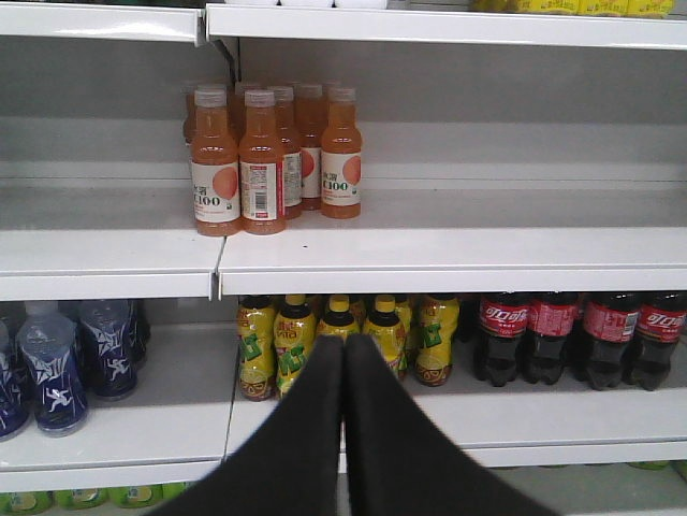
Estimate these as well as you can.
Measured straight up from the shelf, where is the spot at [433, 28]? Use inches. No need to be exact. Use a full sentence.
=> Measured up from the shelf, the spot at [433, 28] is at 11in.
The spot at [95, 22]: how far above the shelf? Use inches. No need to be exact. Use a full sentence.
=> The spot at [95, 22] is 11in above the shelf.
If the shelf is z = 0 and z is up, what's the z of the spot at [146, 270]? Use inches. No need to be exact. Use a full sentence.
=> The spot at [146, 270] is 0in above the shelf.
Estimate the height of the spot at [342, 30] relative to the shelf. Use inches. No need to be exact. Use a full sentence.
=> The spot at [342, 30] is 11in above the shelf.
